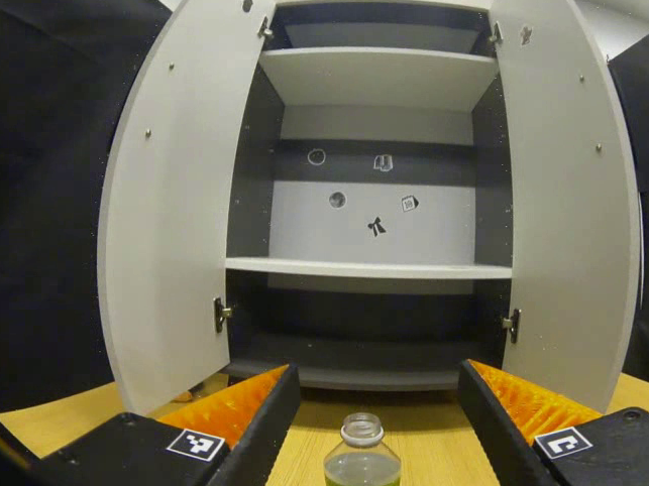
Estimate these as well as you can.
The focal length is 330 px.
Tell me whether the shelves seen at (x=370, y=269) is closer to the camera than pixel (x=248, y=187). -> yes
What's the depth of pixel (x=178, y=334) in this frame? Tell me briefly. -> Somewhere near 344 millimeters.
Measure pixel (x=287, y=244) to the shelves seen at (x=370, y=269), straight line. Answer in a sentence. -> They're about 329 millimeters apart.
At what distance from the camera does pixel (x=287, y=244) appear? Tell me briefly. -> Roughly 735 millimeters from the viewpoint.
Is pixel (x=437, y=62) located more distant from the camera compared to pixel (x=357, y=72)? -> no
